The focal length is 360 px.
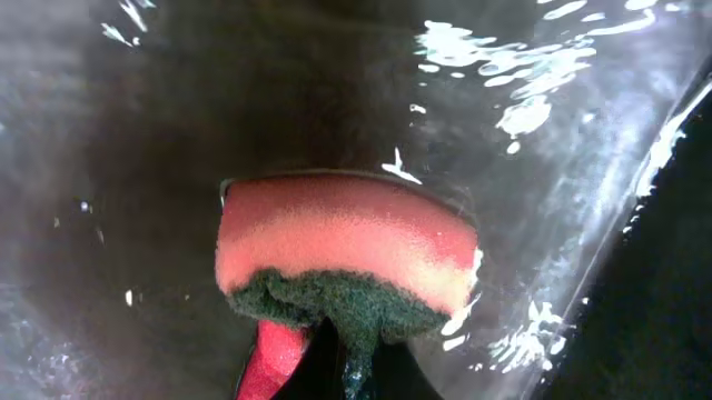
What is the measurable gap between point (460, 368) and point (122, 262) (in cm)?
10.1

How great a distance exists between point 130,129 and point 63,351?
0.079 metres

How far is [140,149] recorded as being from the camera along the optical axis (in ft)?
0.272

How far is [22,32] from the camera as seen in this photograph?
7.5 cm

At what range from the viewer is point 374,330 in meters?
0.077

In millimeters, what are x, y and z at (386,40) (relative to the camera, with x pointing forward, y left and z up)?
(71, -6, 32)

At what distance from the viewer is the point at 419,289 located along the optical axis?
0.246 feet

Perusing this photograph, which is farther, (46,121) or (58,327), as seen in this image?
(58,327)

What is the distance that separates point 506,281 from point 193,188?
83 millimetres

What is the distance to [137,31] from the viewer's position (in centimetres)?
7.5

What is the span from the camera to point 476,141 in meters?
0.080

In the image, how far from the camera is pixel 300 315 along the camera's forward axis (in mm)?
82

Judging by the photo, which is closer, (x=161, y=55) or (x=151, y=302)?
(x=161, y=55)

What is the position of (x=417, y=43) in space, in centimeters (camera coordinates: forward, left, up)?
(7.1, -1.2, 3.1)

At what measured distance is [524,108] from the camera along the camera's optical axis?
0.255 ft

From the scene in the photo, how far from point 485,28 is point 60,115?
9.6 cm

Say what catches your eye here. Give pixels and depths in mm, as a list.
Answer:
- sponge (345, 250): 75 mm
